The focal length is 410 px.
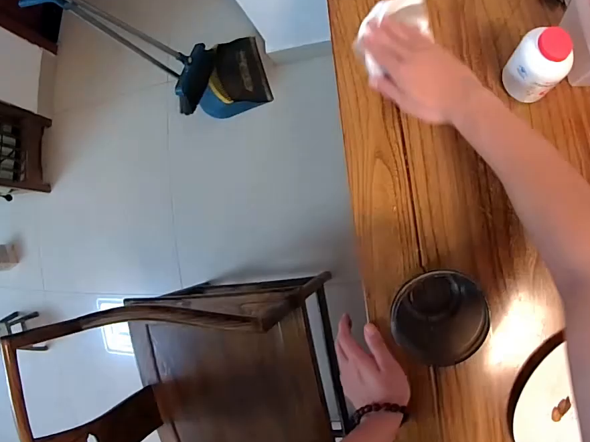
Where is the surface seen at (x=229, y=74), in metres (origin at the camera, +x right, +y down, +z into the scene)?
(-0.238, -0.499, 1.365)

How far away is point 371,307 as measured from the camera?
0.514m

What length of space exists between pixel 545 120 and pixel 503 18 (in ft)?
0.513

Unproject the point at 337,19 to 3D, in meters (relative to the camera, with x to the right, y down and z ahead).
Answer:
(0.054, -0.280, 0.522)

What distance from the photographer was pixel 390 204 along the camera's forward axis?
1.665 feet

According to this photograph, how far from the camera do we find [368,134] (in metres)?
0.513

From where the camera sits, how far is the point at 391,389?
0.479m

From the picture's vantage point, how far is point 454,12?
0.482 m

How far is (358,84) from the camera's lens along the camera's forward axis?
0.511 meters

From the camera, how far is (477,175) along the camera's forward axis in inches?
18.92

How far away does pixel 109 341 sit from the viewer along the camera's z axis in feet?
16.732

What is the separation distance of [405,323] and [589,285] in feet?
0.882

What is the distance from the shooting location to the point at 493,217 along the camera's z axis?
0.478 meters

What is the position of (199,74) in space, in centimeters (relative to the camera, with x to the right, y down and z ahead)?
(-30.4, -43.5, 118.9)
